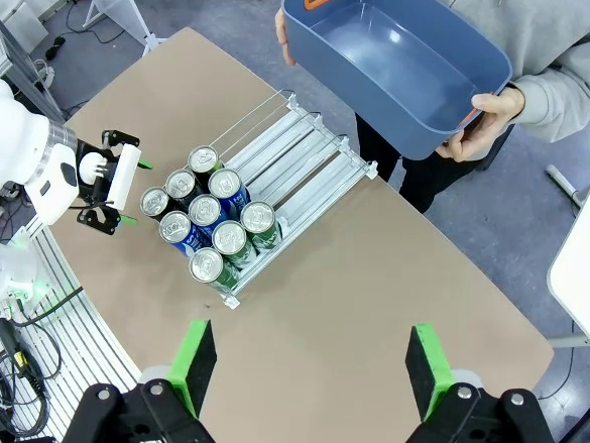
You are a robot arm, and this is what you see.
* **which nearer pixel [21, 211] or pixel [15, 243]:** pixel [15, 243]
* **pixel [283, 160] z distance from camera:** 71cm
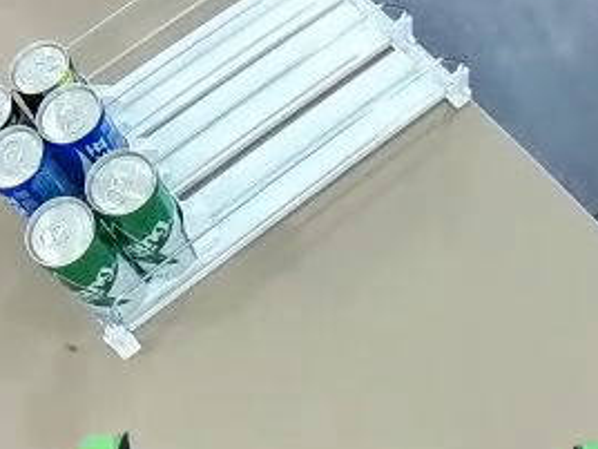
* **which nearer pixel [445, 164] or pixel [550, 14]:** pixel [445, 164]
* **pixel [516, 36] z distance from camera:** 177cm
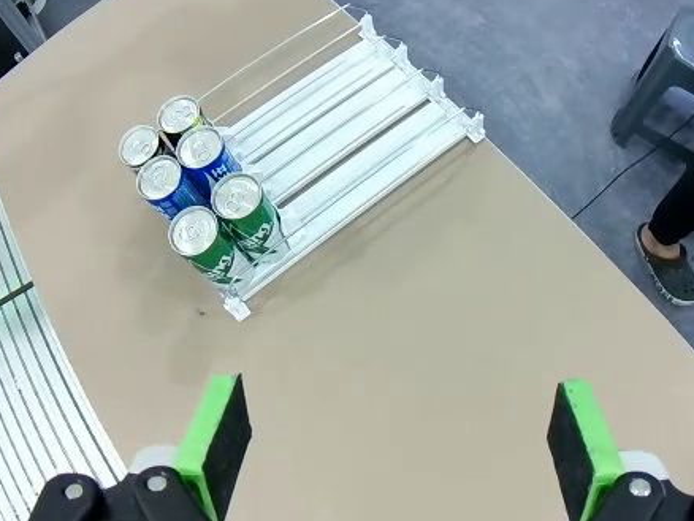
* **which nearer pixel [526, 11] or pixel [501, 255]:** pixel [501, 255]
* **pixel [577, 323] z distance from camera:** 60cm
